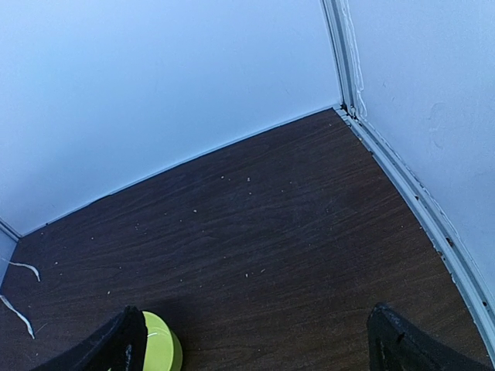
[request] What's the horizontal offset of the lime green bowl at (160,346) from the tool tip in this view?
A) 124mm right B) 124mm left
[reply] B) 124mm left
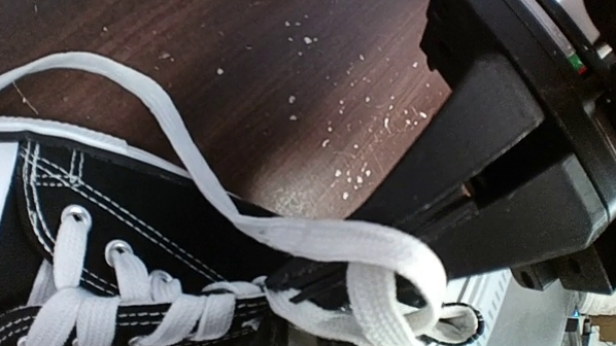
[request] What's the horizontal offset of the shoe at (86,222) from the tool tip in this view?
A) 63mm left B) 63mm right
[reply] A) 63mm left
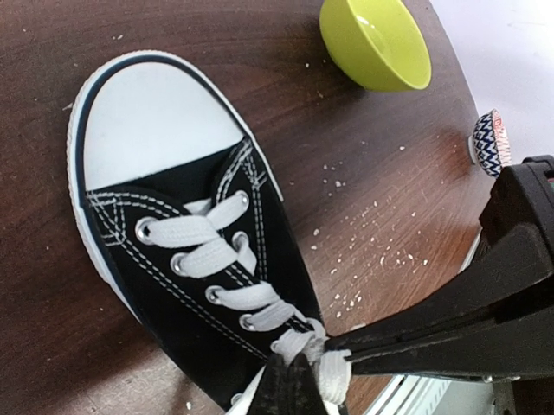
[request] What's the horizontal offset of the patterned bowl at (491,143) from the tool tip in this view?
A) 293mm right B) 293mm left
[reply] A) 293mm right
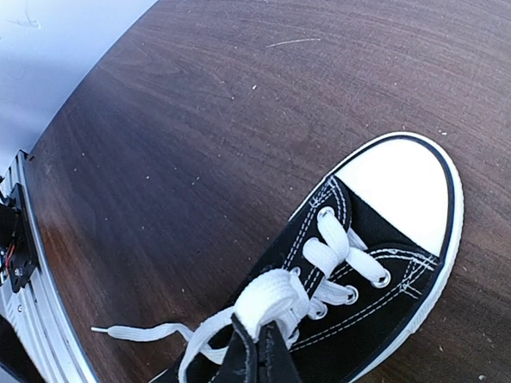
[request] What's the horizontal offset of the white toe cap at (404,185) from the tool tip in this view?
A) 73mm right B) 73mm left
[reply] A) 73mm right
